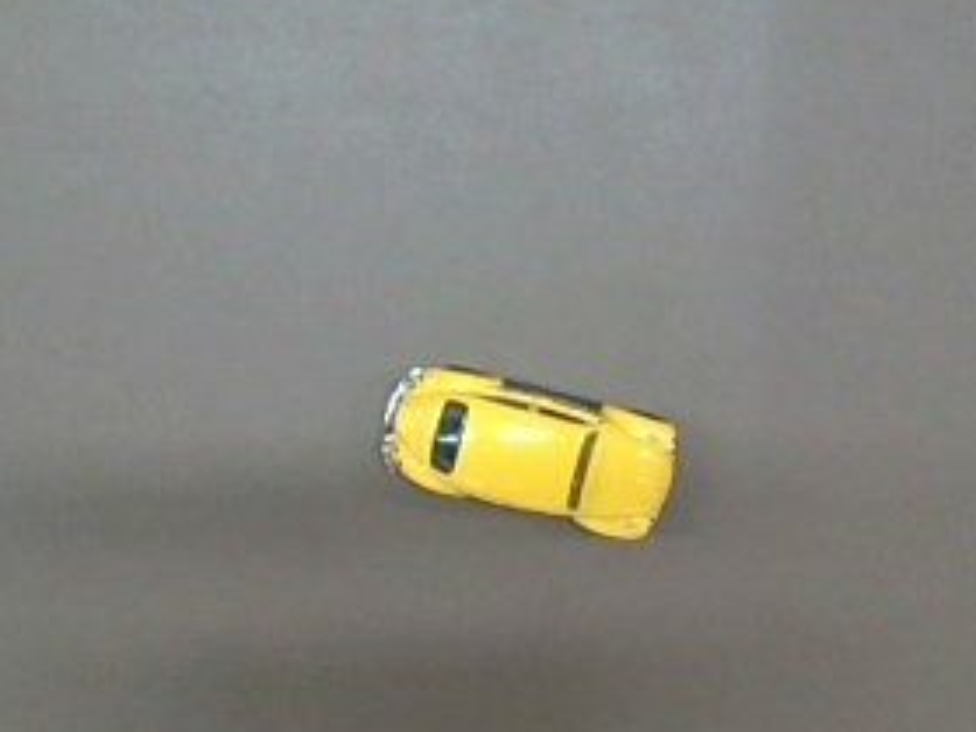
Exceeds 7 cm in width: the yellow beetle car?
A) No B) Yes
Answer: A) No
Need to know how long the yellow beetle car is before moving on.
A) 11 cm B) 21 cm C) 41 cm
Answer: A) 11 cm
Distance of the yellow beetle car from the lens?
A) 73 cm B) 48 cm
Answer: B) 48 cm
